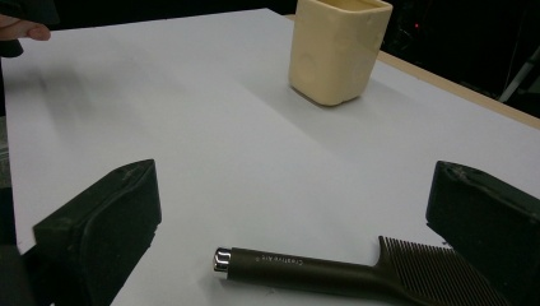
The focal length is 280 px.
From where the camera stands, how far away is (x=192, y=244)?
7.53 inches

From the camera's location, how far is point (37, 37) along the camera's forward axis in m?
0.303

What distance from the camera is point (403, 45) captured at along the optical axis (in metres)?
1.879

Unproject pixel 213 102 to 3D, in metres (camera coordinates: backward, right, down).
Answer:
(-0.330, -0.067, -0.059)

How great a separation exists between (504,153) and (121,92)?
438 millimetres

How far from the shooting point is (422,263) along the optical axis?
0.184 meters

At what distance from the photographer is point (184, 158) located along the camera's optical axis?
0.254m

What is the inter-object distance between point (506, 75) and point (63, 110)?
198.5cm

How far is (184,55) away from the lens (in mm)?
424

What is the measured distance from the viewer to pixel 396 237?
8.11 inches

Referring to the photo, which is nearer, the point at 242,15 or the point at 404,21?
the point at 242,15

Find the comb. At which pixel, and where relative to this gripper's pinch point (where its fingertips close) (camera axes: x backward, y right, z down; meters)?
[331,270], offset (-0.053, 0.029, 0.065)

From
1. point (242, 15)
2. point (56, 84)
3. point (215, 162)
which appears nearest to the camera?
point (215, 162)

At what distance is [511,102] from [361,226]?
82.3 cm

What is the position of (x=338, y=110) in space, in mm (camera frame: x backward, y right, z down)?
(-336, 83, -51)

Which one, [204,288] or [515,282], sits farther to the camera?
[204,288]

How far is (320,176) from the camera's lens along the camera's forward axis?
24.9 centimetres

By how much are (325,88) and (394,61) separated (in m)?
0.286
